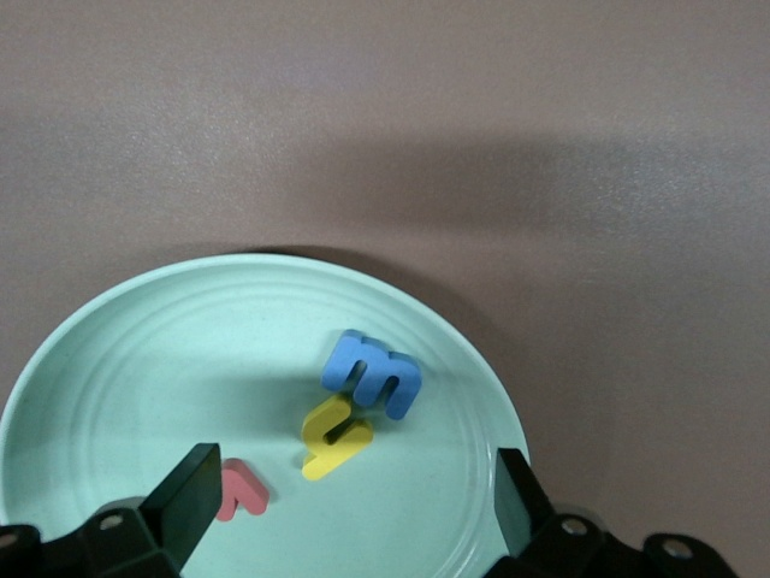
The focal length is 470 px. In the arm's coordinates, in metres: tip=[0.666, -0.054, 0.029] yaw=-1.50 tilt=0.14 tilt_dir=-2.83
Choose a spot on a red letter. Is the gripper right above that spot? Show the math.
Red letter: pixel (244, 488)
Where the gripper would land: (361, 436)
Error right in the picture ≈ -0.049 m
Error up in the picture ≈ -0.023 m
Picture right, in the arm's axes = (cos(yaw), sin(yaw)) = (cos(-1.50), sin(-1.50)) = (0.071, -0.997)
Picture up, in the arm's axes = (-sin(yaw), cos(yaw)) = (0.997, 0.071)
Move = error right × picture right + error up × picture up = -0.049 × (0.071, -0.997) + (-0.023) × (0.997, 0.071) = (-0.026, 0.047) m
Target = tip + move = (0.666, -0.054) + (-0.026, 0.047) = (0.640, -0.007) m
Distance to move = √((-0.026)² + 0.047²) = 0.054 m
Lined up (within 0.02 m)? 0.054 ≥ 0.02, so no
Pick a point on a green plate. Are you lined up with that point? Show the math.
Green plate: pixel (158, 361)
Where the gripper would land: (361, 436)
Error right in the picture ≈ -0.079 m
Error up in the picture ≈ 0.033 m
Picture right, in the arm's axes = (cos(yaw), sin(yaw)) = (cos(-1.50), sin(-1.50)) = (0.071, -0.997)
Picture up, in the arm's axes = (-sin(yaw), cos(yaw)) = (0.997, 0.071)
Move = error right × picture right + error up × picture up = -0.079 × (0.071, -0.997) + 0.033 × (0.997, 0.071) = (0.027, 0.081) m
Target = tip + move = (0.666, -0.054) + (0.027, 0.081) = (0.693, 0.027) m
Distance to move = √(0.027² + 0.081²) = 0.085 m
Lined up (within 0.02 m)? 0.085 ≥ 0.02, so no
